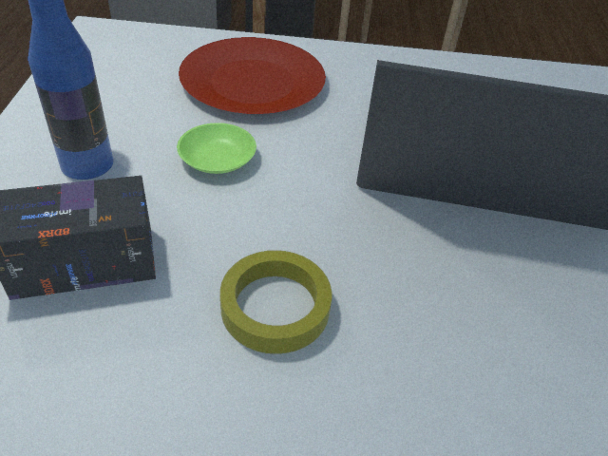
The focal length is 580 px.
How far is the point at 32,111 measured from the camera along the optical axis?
74.5cm

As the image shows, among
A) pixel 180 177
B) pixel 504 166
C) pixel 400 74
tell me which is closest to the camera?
pixel 400 74

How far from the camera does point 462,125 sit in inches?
21.80

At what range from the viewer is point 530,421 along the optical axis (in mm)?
486

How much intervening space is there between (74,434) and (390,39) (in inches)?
94.84

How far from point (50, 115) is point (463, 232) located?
0.46m

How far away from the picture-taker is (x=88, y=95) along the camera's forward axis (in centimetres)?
59.8

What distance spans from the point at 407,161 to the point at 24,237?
379 millimetres

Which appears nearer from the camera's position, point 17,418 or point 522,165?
point 17,418

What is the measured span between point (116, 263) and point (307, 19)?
180.7cm

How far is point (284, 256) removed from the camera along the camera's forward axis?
0.56 meters

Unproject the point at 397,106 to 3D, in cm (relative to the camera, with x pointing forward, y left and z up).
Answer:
(54.8, -8.9, 11.5)

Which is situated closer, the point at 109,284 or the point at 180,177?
the point at 109,284

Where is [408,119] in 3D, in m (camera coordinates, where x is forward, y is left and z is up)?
(0.560, -0.101, 0.105)

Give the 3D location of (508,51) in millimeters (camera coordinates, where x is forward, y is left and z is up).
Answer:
(2562, -907, 781)

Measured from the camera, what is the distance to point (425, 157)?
60.7 cm

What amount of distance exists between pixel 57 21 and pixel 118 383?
0.34 metres

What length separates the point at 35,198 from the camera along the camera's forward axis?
1.727 ft

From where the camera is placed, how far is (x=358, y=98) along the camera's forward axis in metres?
0.82

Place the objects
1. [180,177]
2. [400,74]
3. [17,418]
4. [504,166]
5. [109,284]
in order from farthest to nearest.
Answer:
[180,177] > [504,166] > [109,284] > [400,74] > [17,418]

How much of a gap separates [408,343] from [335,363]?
7.2 cm

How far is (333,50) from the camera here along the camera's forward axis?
911 millimetres
